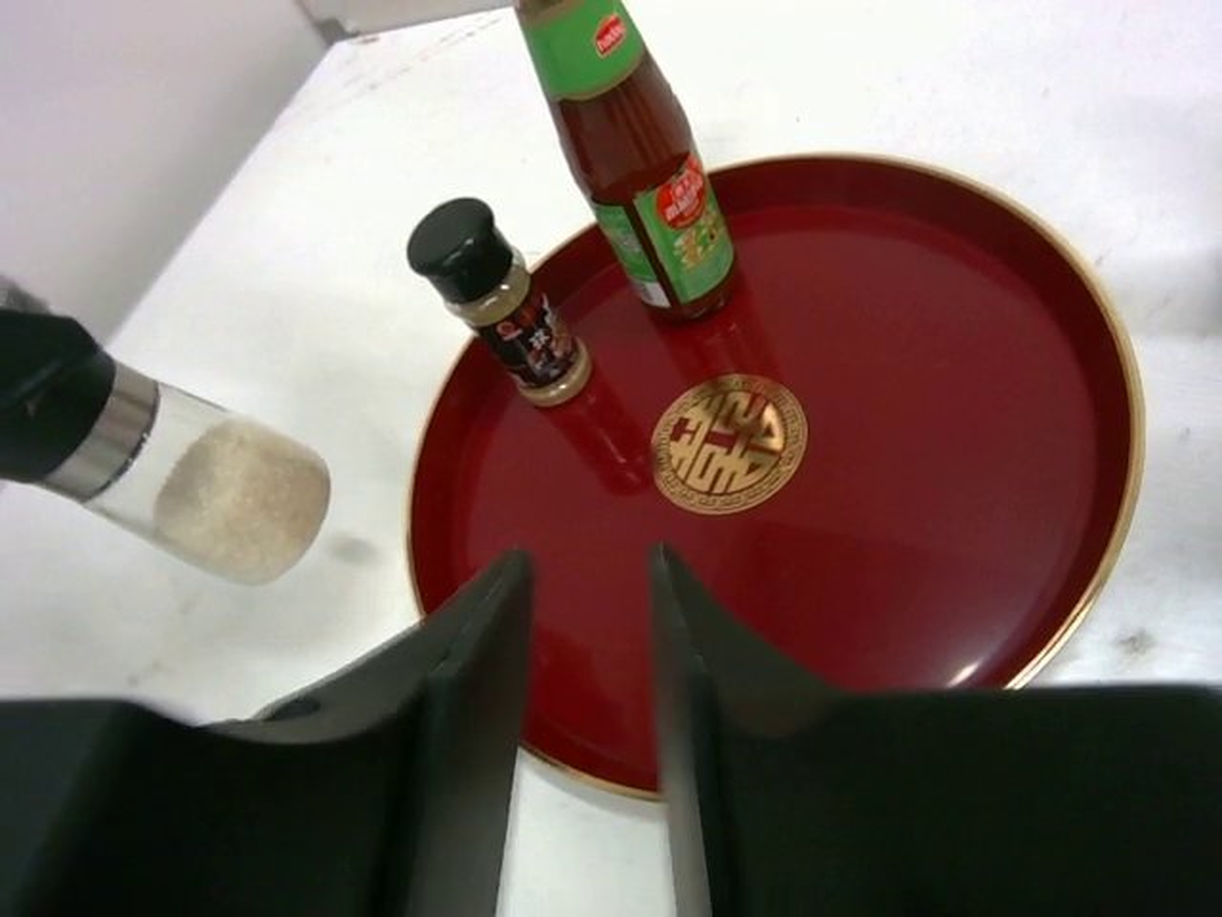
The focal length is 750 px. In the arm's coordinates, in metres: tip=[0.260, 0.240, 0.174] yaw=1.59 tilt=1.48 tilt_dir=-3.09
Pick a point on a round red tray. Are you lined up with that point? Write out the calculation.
Round red tray: at (888, 449)
Spot straight below the gripper: (770, 741)
Error right in the image: about 0.063 m
Error up in the image: about 0.105 m
Image right, in the arm's axes = (cos(yaw), sin(yaw)) = (cos(1.59), sin(1.59)) = (-0.019, 1.000)
Image up, in the arm's axes = (-sin(yaw), cos(yaw)) = (-1.000, -0.019)
Move = error right * image right + error up * image up = 0.063 * (-0.019, 1.000) + 0.105 * (-1.000, -0.019) = (-0.106, 0.061) m
Goal = tip + move = (0.260, 0.240) + (-0.106, 0.061) = (0.154, 0.301) m
Length of the move = sqrt((-0.106)^2 + 0.061^2) = 0.122 m
Lined up (within 0.02 m)? 0.122 >= 0.02, so no
